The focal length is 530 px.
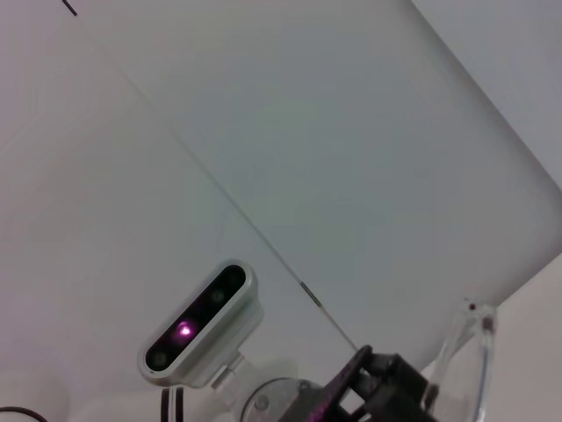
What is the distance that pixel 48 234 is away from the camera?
0.643 m

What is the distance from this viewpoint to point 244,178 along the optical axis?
668 millimetres

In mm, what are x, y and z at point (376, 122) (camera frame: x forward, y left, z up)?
(688, -115, 116)

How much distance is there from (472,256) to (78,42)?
0.557 m

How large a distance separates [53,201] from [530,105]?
0.574m

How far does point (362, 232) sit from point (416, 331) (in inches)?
6.57

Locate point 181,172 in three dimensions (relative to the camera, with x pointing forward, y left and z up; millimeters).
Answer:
(651, 129, 48)

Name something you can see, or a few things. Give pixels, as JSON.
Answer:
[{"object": "glasses", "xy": [470, 360]}]

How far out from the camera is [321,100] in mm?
662

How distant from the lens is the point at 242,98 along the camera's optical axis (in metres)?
0.647

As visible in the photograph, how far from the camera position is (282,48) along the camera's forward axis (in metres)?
0.644

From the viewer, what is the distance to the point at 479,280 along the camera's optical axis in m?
0.752

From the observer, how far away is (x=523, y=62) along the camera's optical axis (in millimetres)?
583

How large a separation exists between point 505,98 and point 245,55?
12.71 inches

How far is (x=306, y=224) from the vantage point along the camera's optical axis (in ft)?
2.308
